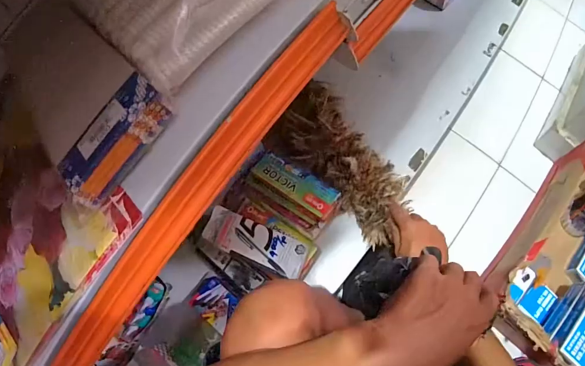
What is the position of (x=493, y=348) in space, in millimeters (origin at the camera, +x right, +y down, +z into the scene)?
(237, 199, 348)

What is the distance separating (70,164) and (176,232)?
0.095 meters

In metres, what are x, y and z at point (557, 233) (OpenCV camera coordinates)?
(0.581, 0.118, 0.634)

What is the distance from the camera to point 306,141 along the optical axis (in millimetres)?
639

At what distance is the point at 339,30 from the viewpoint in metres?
0.289

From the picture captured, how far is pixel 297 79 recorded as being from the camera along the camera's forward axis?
0.912 feet

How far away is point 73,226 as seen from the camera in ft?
0.807

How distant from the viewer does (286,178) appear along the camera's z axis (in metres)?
0.610

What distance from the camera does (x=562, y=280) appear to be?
24.99 inches

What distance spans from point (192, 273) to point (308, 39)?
0.513 meters

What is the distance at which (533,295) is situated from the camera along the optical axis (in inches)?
23.39

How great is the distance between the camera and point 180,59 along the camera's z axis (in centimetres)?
23.3

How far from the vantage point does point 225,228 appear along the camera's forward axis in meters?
0.601

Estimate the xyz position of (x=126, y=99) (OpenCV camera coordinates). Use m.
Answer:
(-0.118, -0.058, 0.233)
